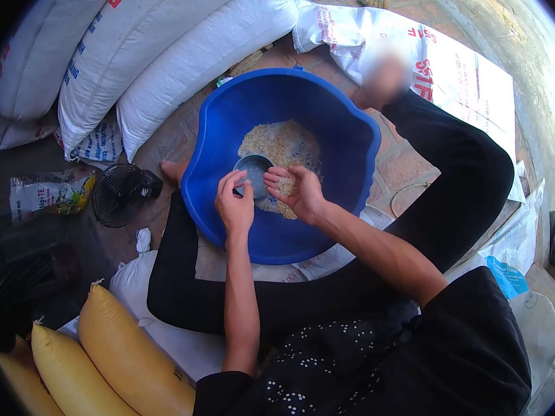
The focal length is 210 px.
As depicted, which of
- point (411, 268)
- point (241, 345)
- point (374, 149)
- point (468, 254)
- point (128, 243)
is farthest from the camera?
point (128, 243)

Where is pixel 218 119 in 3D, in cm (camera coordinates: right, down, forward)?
(-15.1, -22.4, 49.2)

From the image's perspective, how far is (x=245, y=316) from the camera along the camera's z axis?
386 mm

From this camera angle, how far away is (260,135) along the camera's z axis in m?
0.619

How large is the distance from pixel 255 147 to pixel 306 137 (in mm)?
157

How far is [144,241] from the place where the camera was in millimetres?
667

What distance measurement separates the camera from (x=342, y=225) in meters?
0.356

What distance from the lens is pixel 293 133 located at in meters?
0.604

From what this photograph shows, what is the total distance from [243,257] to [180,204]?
0.279m

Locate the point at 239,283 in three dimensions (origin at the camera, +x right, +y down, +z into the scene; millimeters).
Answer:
(-77, 150, 402)

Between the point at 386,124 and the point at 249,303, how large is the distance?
0.617 m

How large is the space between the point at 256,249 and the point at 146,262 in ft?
1.399

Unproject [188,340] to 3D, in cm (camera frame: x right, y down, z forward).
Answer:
(-31.1, 44.7, 57.8)

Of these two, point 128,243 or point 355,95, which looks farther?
point 128,243

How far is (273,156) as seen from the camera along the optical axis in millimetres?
620

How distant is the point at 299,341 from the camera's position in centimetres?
33.3

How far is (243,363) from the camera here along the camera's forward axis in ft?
1.014

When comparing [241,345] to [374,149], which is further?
[374,149]

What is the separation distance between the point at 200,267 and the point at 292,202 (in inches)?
17.28

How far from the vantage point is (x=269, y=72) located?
41.4cm

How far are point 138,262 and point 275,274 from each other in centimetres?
49.2

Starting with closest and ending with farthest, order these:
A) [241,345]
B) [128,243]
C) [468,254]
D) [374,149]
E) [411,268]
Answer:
[411,268] → [241,345] → [374,149] → [468,254] → [128,243]

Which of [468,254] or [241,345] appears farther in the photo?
[468,254]
